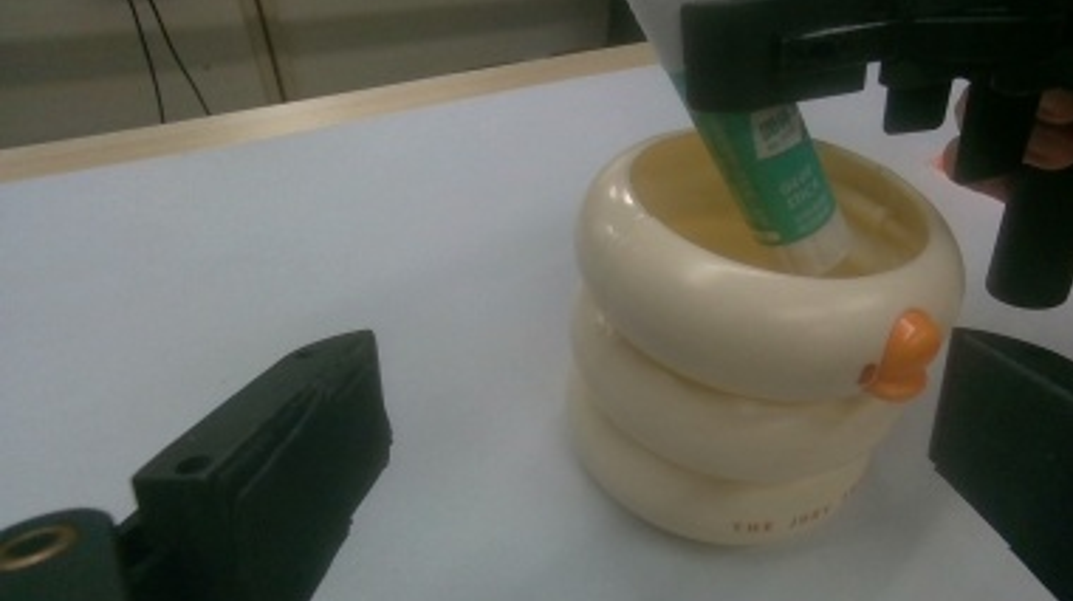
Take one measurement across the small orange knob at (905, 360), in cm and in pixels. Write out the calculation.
True span ~ 2.0 cm
Edge pixels: (881, 397), (933, 319)
Span in the image = sqrt((933 - 881)**2 + (397 - 319)**2) = 94 px
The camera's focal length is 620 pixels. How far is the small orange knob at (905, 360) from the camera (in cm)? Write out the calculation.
Distance = focal length * true span / span in the image = 620 * 2.0 / 94 = 13.2 cm
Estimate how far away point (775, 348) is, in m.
0.132
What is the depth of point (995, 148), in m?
0.150
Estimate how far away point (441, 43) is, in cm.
153.6
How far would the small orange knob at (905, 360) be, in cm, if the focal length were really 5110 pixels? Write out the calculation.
Distance = focal length * true span / span in the image = 5110 * 2.0 / 94 = 108.7 cm
